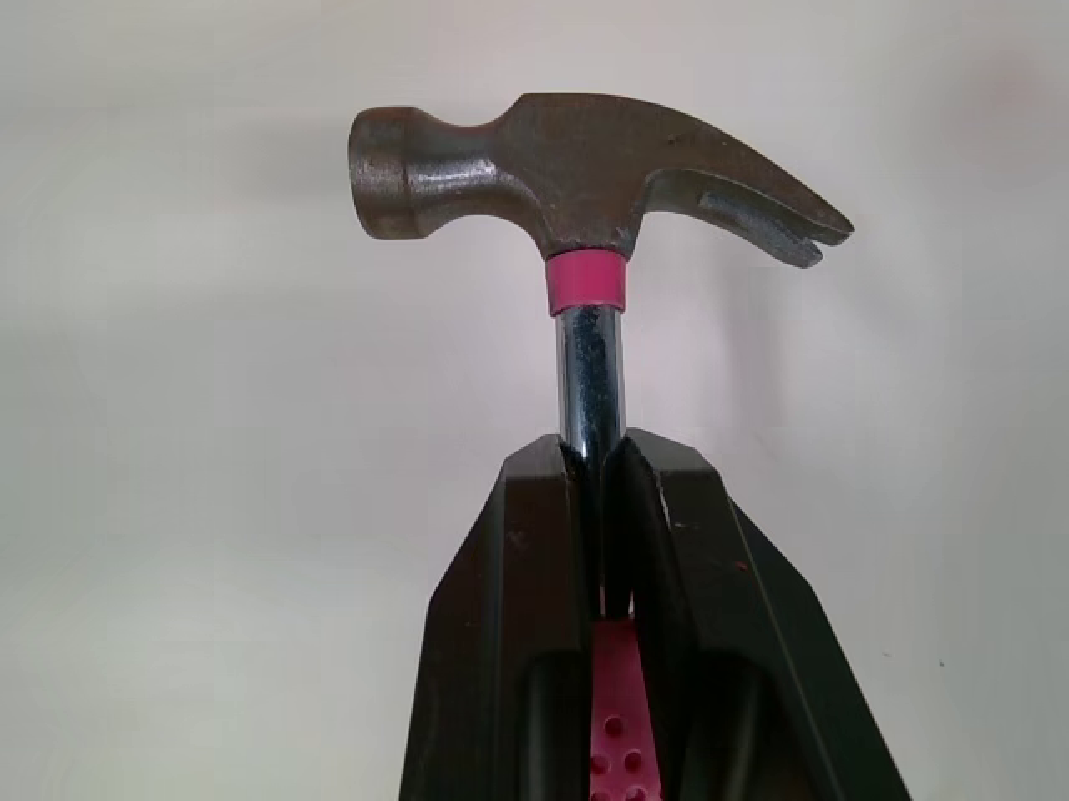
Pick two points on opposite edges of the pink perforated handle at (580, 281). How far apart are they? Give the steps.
True size ≈ 1.2 cm
Edge pixels: (548, 283), (625, 279)
Size in the image = √((625 - 548)² + (283 - 279)²) = 77 px
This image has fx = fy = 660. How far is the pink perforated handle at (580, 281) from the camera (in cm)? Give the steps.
Depth = focal length × true size / size in the image = 660 × 1.2 / 77 = 10.3 cm
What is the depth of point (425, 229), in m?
0.109
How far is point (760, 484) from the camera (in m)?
0.158
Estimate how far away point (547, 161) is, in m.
0.100
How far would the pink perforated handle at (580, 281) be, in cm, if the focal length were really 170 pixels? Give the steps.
Depth = focal length × true size / size in the image = 170 × 1.2 / 77 = 2.6 cm
